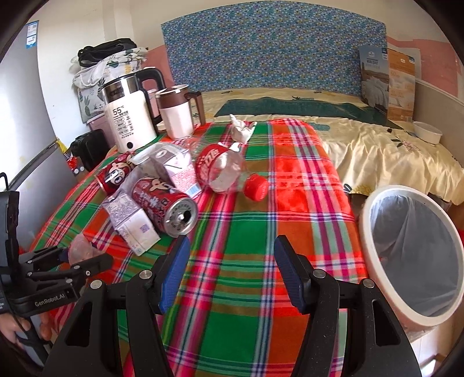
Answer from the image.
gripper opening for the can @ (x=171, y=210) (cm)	4.7
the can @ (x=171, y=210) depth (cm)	17.4
